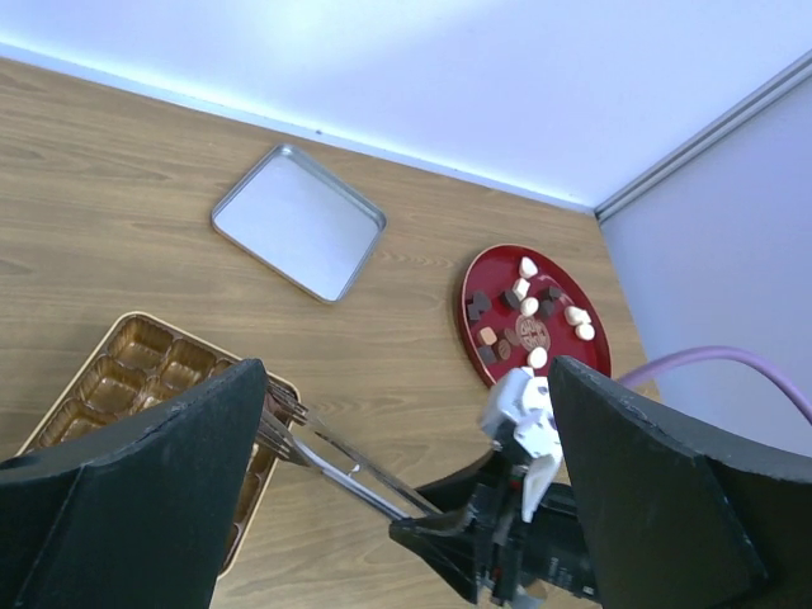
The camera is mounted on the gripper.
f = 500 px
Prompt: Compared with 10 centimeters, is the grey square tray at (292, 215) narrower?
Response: no

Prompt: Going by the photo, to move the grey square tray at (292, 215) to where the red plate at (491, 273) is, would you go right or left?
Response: right

